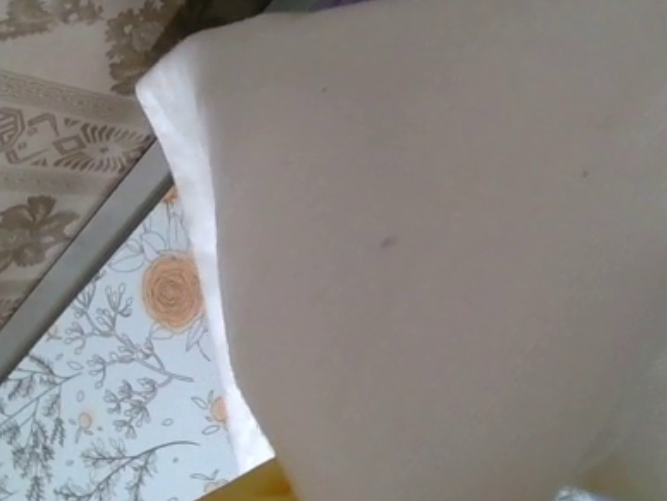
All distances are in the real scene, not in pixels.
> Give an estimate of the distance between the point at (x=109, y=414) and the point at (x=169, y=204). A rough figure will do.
5 in.
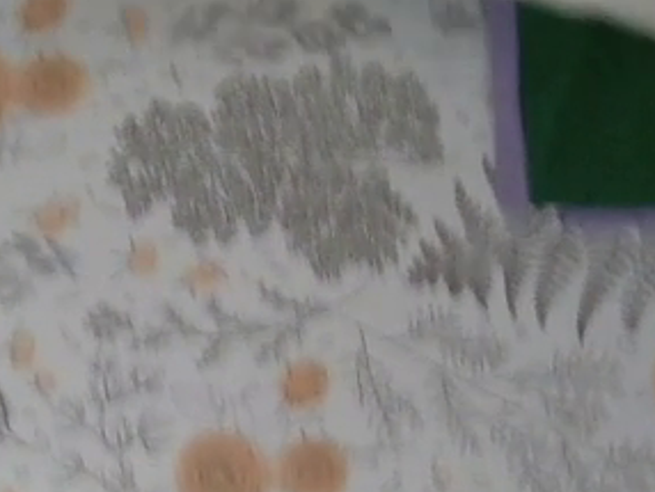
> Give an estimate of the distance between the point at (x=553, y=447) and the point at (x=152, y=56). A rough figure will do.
10 in.
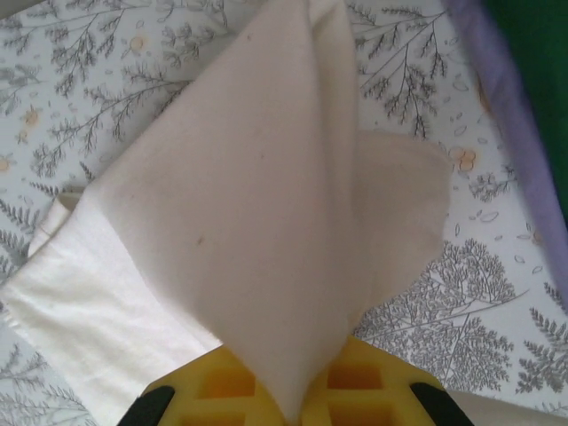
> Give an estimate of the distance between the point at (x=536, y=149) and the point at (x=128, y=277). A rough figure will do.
10 in.
